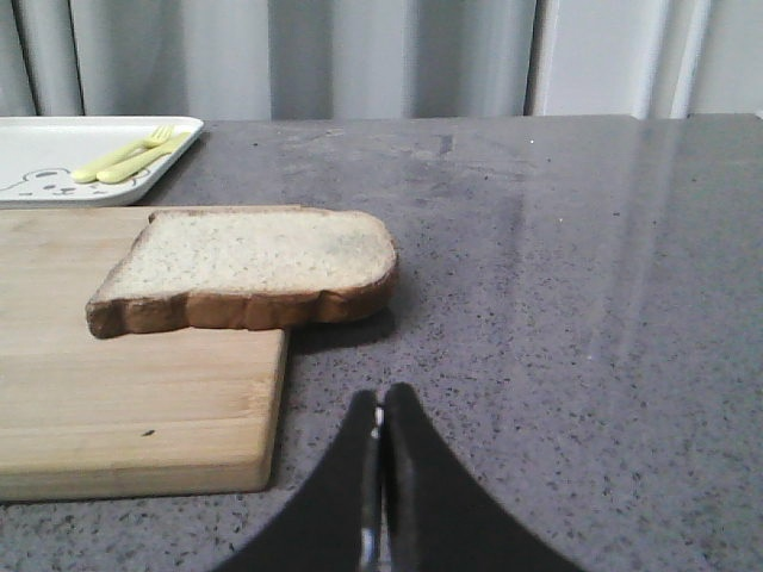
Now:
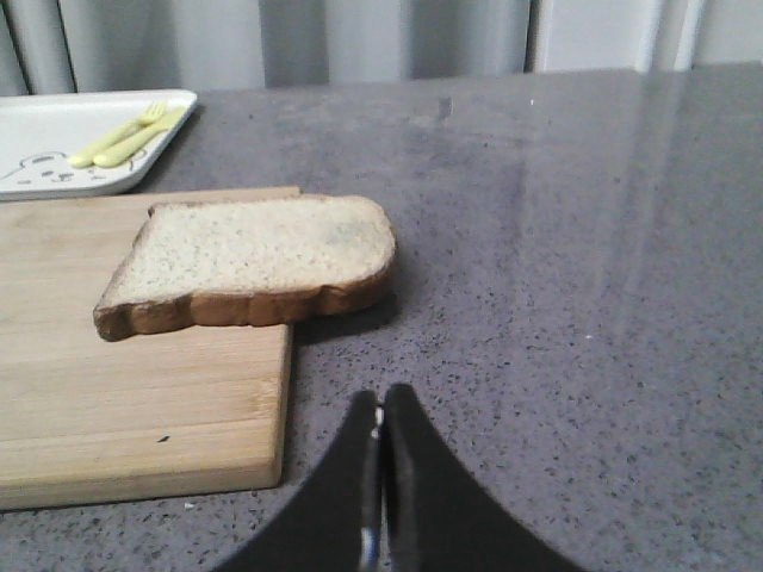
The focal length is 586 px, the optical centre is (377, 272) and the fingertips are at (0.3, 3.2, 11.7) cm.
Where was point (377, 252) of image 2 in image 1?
[377, 263]
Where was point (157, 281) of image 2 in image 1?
[154, 280]
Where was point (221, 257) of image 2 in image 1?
[220, 261]
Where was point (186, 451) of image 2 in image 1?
[172, 445]
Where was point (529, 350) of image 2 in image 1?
[530, 368]
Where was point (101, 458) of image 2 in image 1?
[81, 449]
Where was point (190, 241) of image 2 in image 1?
[189, 245]
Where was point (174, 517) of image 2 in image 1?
[153, 517]
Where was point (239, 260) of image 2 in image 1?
[238, 264]
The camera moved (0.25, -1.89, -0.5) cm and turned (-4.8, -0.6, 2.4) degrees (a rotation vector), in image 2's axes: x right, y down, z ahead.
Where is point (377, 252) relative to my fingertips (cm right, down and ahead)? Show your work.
Match in image 1: (377, 263)
Lens distortion: small
Without the rotation = (377, 263) rotated by (4.8, 0.6, -2.4) degrees = (382, 214)
Shift in y = 214 - 252 = -38 px
Pixels from centre = 214 - 272 = -58 px
Depth = (focal length · move down - pixels from centre · move ahead) / shift = (586 · (-1.89) - (-58) · (-0.5)) / (-38) = (-1107.54 - 29) / (-38) = -1136.54 / (-38) = 29.9 cm
Right of the camera = (x - centre x) · depth / focal length = (377 - 377) · 29.9 / 586 = 0.0 cm
Down from the camera = (y - centre y) · depth / focal length = (252 - 272) · 29.9 / 586 = -1.0 cm
From the fingertips = (right, down, depth) - fingertips = (0.0, -1.0, 29.9) - (0.3, 3.2, 11.7) = (-0.3, -4.2, 18.2) cm
If I closed now, would that point be between the fingertips? no
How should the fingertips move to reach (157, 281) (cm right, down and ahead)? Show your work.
Match in image 1: (154, 280)
Lens distortion: small
Without the rotation = (154, 280) rotated by (4.8, 0.6, -2.4) degrees = (160, 240)
Shift in y = 240 - 281 = -41 px
Pixels from centre = 240 - 272 = -32 px
Depth = (focal length · move down - pixels from centre · move ahead) / shift = (586 · (-1.89) - (-32) · (-0.5)) / (-41) = (-1107.54 - 16) / (-41) = -1123.54 / (-41) = 27.4 cm
Right of the camera = (x - centre x) · depth / focal length = (157 - 377) · 27.4 / 586 = -10.3 cm
Down from the camera = (y - centre y) · depth / focal length = (281 - 272) · 27.4 / 586 = 0.4 cm
From the fingertips = (right, down, depth) - fingertips = (-10.3, 0.4, 27.4) - (0.3, 3.2, 11.7) = (-10.6, -2.8, 15.7) cm
If I closed now, would that point be between the fingertips? no
